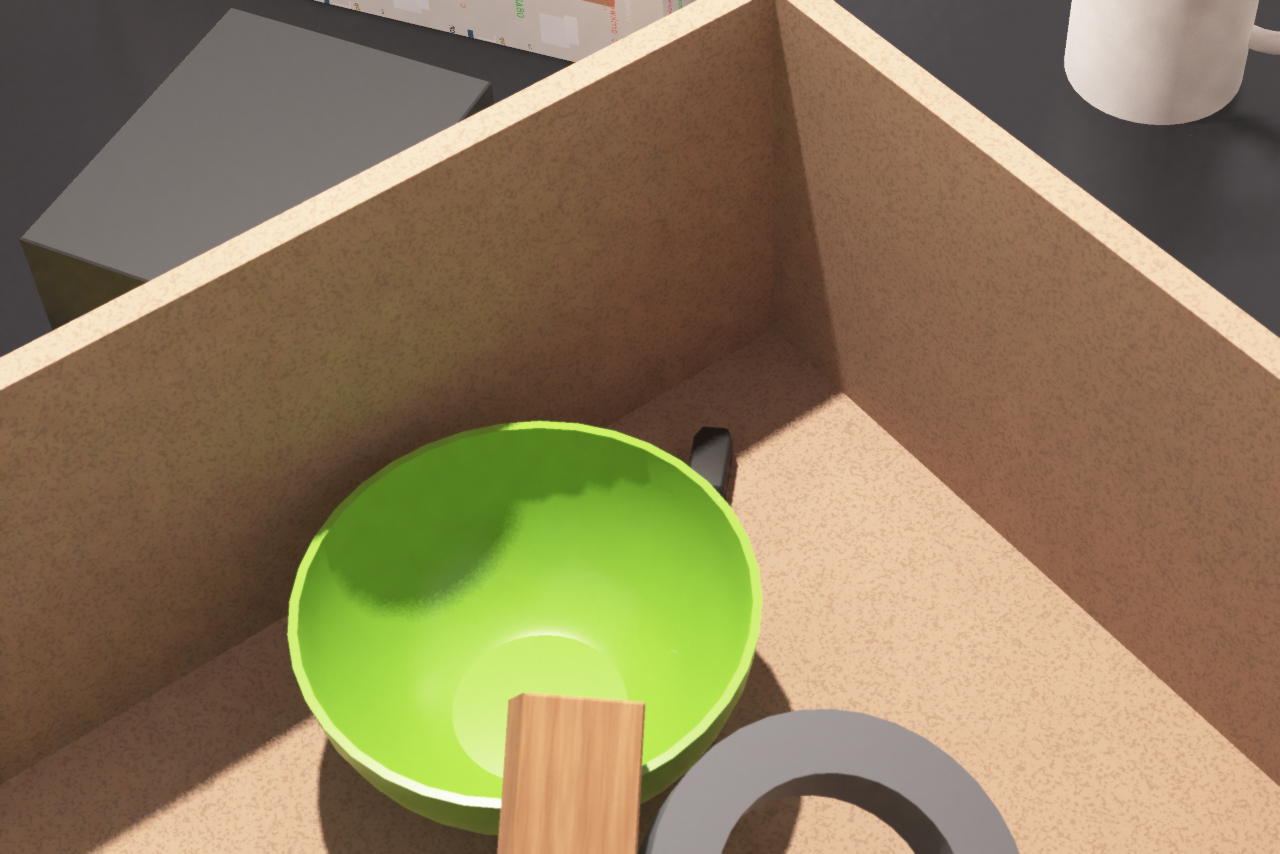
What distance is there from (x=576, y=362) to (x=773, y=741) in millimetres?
201

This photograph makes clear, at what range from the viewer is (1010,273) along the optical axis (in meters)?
0.704

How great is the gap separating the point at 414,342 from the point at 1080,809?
0.268 metres

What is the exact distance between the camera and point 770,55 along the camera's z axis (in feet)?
2.493

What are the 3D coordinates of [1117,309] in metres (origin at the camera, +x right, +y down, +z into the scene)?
(0.144, -0.036, 0.665)

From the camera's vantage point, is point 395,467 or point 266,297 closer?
point 266,297

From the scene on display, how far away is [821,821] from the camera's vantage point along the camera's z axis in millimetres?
721

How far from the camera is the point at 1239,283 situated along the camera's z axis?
0.874 meters

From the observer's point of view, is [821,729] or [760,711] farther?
[760,711]

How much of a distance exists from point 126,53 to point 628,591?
39.7 centimetres

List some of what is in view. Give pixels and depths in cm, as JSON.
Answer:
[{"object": "bowl", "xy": [520, 607], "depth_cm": 77.5}]

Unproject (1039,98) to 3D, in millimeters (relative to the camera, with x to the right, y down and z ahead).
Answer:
(173, -142, 951)

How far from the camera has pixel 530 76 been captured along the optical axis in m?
0.976

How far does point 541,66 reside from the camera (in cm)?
98.0

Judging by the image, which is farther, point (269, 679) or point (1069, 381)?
point (269, 679)

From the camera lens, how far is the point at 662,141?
0.752 m

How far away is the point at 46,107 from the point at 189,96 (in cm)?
11.8

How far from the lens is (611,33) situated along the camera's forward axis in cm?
95.8
